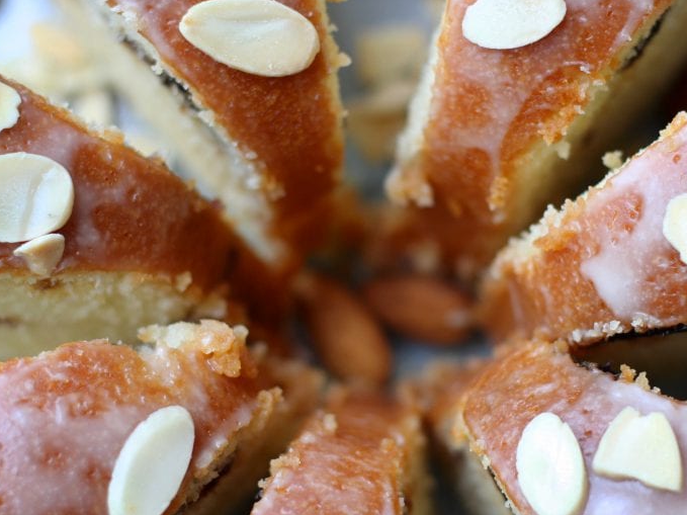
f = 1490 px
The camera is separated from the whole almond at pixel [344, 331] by 25.0 centimetres.
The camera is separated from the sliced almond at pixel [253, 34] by 20.0 centimetres.
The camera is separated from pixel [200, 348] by 20.3 centimetres.
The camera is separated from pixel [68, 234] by 19.9 centimetres.
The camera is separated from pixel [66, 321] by 21.6 centimetres.
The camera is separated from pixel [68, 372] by 19.5 centimetres.
